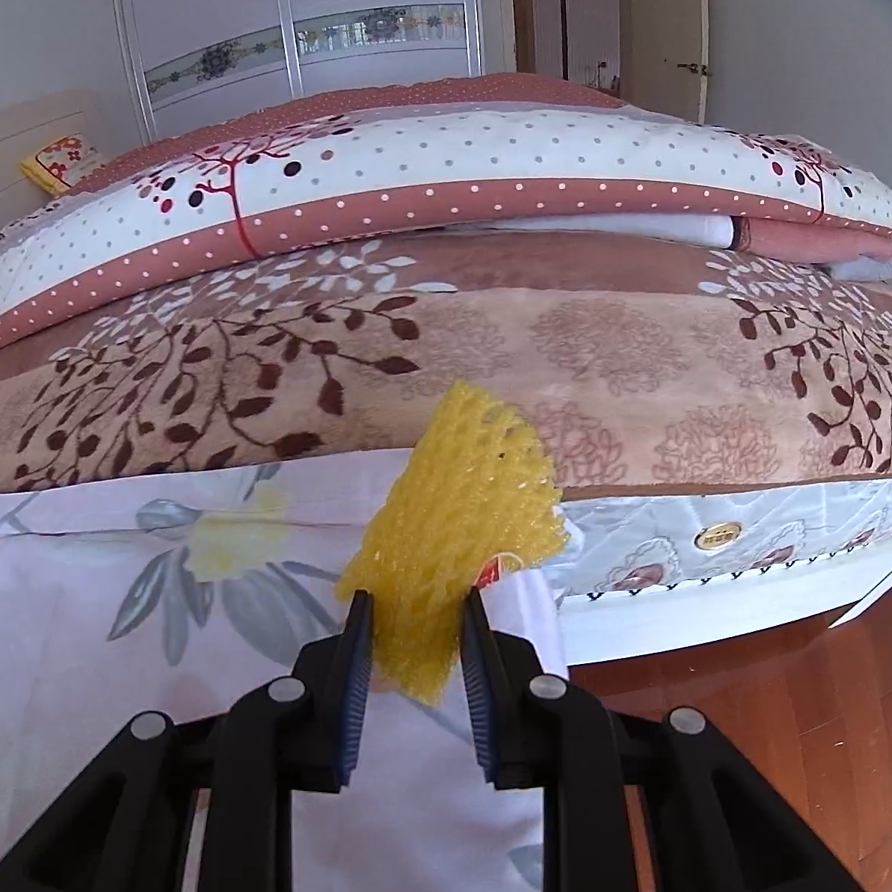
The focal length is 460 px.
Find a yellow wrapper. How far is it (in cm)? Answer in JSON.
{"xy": [473, 495], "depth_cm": 12.2}
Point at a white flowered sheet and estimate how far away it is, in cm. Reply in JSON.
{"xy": [54, 616], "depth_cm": 19.6}
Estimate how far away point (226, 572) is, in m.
0.200
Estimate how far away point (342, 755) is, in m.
0.067
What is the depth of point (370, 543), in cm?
13.1
